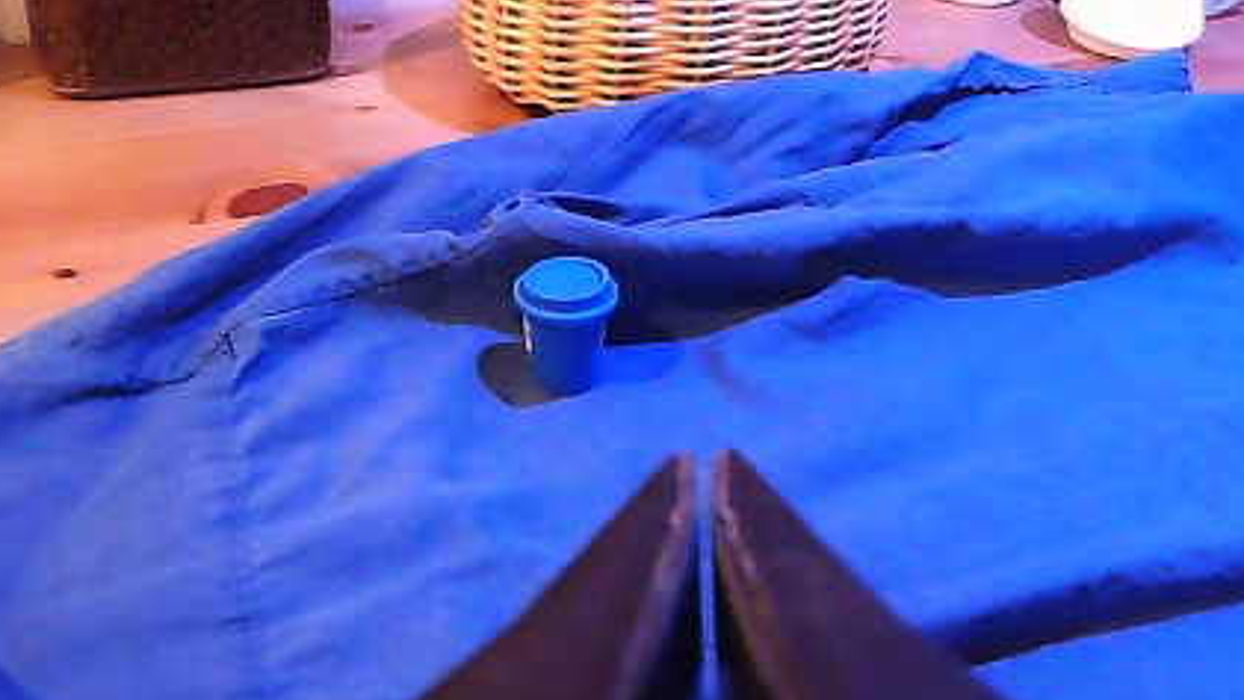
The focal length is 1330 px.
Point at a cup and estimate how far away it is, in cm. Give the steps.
Position in the image: (562, 293)
Edges: (565, 258), (565, 394)
Apparent size = 394 - 258 = 136 px
True size ≈ 4.8 cm
Distance from the camera = focal length · true size / apparent size = 1330 · 4.8 / 136 = 46.9 cm
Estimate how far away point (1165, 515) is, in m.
0.42
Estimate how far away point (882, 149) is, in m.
0.63
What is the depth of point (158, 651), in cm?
35.1
